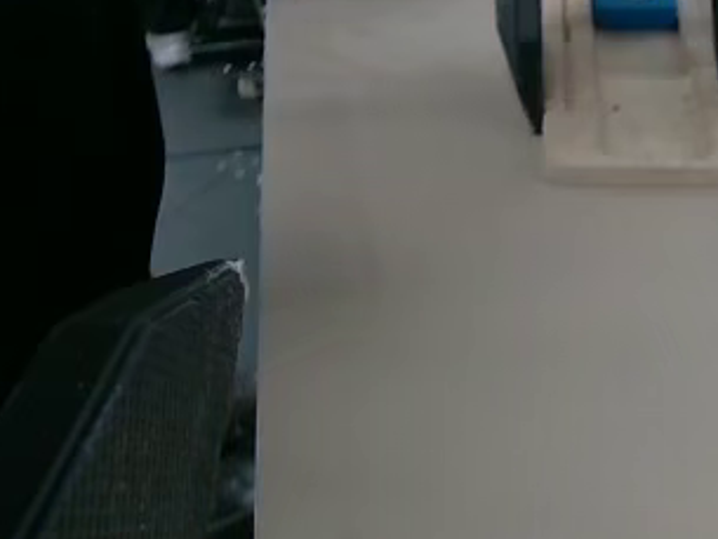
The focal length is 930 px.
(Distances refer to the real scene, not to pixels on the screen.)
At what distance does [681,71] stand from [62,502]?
11.05 inches

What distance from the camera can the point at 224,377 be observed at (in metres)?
0.10

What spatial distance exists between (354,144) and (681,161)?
4.02 inches

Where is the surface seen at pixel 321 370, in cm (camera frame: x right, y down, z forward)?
(-0.8, 2.4, 22.7)

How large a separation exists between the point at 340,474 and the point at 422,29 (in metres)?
0.20

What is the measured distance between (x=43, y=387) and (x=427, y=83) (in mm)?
261

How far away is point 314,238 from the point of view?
10.45 inches

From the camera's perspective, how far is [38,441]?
0.07 meters

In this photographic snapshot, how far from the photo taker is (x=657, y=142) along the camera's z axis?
0.893ft

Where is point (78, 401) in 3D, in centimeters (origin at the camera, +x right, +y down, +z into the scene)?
(-2.0, 0.9, 7.0)

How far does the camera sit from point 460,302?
9.35 inches

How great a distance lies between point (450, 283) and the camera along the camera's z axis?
243 millimetres

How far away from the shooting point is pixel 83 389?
0.07 metres

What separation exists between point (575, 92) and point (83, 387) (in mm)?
254

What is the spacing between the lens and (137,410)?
7.6 centimetres

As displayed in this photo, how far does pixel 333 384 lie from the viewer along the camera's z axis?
22.3cm

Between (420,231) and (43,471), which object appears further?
(420,231)

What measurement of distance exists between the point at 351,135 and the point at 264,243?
5.5cm

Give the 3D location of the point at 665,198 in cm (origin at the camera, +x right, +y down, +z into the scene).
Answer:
(8.7, -2.0, 25.6)

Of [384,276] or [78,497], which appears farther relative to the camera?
[384,276]
